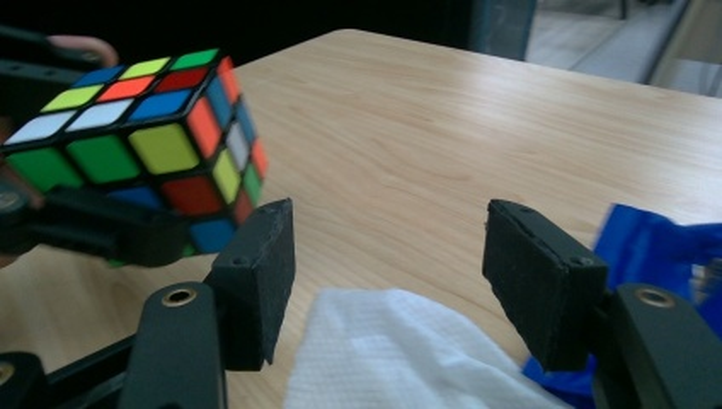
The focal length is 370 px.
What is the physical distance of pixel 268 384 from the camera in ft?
0.575

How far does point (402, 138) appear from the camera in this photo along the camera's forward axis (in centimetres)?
33.4

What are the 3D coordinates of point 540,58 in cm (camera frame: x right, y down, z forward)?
(102.4, -82.3, 208.3)

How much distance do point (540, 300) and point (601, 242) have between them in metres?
0.134

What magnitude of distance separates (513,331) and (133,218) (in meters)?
0.174

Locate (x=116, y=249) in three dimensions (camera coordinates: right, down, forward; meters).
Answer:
(-0.078, 0.015, 0.119)

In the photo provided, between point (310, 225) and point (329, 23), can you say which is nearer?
point (310, 225)

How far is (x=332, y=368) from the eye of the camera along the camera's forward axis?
179 mm

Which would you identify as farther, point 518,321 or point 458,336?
point 458,336

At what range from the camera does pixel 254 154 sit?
0.521 ft

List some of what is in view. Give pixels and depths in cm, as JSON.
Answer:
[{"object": "white paper wipe", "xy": [401, 350], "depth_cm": 18.3}]

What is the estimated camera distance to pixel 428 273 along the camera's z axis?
0.218 m

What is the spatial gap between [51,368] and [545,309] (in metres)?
0.236

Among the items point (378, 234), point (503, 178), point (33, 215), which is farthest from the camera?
point (503, 178)

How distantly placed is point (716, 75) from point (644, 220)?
1443 millimetres

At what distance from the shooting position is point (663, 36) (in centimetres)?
129.8

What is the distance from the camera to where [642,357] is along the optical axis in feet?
0.175

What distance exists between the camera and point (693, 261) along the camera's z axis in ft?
0.580
